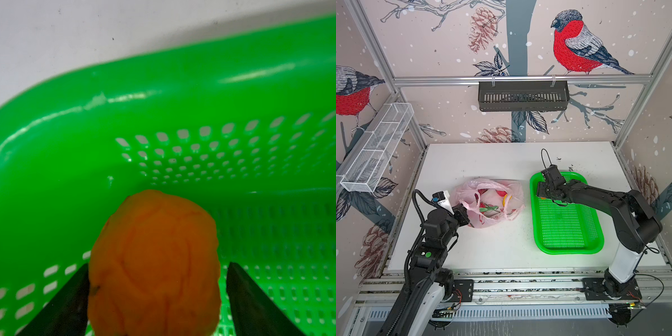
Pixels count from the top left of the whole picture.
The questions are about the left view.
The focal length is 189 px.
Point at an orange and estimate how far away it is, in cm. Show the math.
Position in the image: (155, 256)
Edge pixels: (89, 262), (219, 262)
Size in the image = 219 - 89 = 130 px
Real size: about 5.9 cm
Distance from the camera = focal length * real size / size in the image = 189 * 5.9 / 130 = 8.6 cm
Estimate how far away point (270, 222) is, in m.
0.126
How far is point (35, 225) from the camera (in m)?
0.079
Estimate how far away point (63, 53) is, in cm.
17.7
